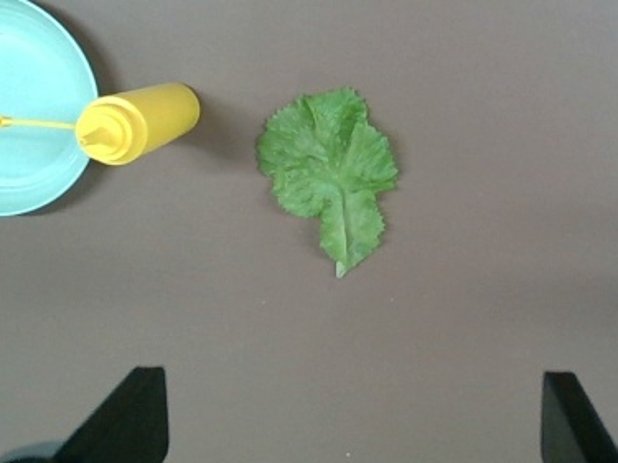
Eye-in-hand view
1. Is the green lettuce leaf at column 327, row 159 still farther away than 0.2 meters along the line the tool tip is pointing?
yes
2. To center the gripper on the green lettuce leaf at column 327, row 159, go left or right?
left
